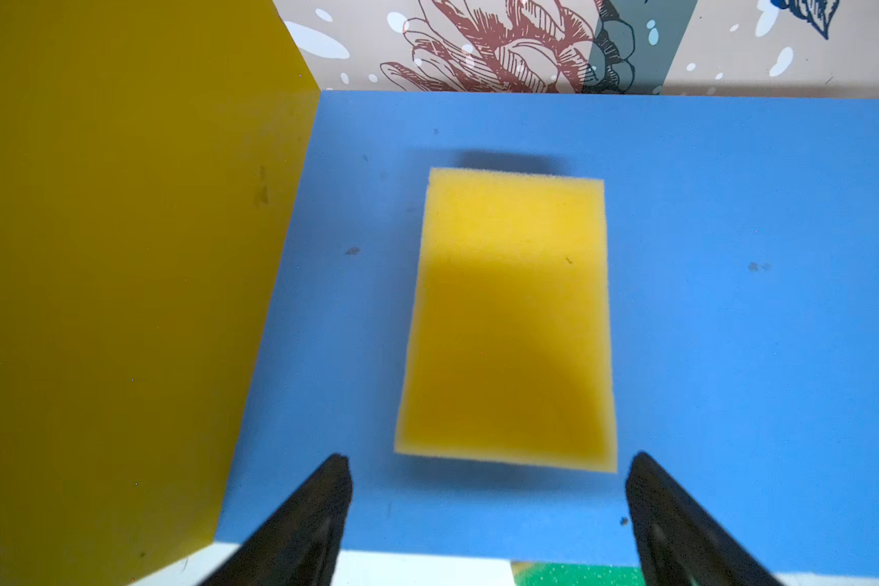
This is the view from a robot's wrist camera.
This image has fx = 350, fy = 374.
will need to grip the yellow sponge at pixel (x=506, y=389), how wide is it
I'd say 7.0 cm.
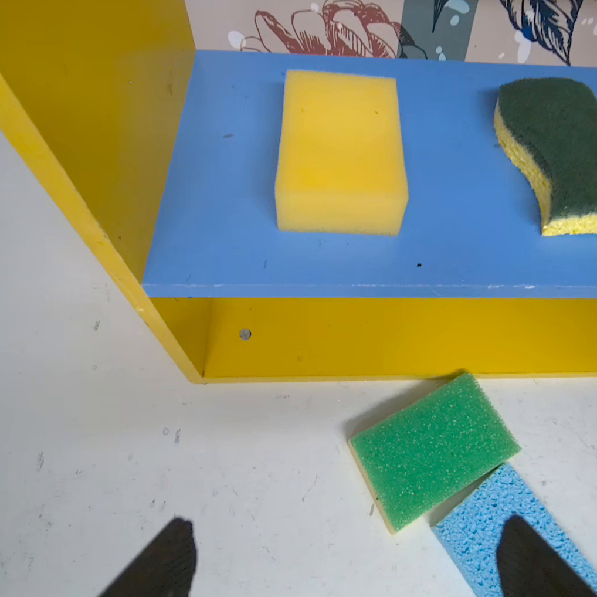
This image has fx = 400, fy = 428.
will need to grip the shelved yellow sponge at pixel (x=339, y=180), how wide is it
I'd say 6.8 cm.
